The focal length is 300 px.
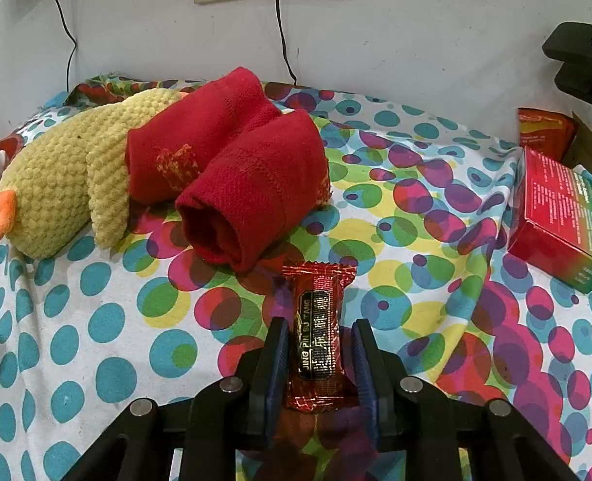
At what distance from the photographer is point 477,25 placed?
18.3cm

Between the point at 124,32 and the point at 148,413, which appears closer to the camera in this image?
the point at 148,413

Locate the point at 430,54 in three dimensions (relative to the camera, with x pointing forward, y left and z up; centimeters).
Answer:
(22.5, -12.4, 18.0)

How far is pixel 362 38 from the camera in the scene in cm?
23.6

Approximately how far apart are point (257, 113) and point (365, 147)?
0.301 ft

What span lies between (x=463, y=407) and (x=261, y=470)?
0.252 ft

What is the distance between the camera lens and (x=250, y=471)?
0.089 metres

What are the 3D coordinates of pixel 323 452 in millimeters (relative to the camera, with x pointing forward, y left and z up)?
(93, -9, -80)

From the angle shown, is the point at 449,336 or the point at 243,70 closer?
the point at 449,336

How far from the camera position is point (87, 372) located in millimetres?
113

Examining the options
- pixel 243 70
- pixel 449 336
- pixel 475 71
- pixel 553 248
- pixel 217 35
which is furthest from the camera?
pixel 217 35

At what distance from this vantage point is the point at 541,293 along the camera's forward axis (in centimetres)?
13.2

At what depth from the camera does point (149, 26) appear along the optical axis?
0.893ft

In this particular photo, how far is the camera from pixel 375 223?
17.1 centimetres

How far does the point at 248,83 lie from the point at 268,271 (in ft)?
0.392

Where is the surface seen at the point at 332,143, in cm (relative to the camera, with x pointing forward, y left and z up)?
(22.6, -2.8, 7.7)

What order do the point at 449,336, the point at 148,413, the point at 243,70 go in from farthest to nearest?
the point at 243,70 > the point at 449,336 > the point at 148,413

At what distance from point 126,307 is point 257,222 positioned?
86 mm

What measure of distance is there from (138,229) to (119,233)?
0.016 meters

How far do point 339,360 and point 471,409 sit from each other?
5.1 centimetres

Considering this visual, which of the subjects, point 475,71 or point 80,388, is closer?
point 80,388

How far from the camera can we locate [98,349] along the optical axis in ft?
0.401

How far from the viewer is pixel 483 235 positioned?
0.140 m
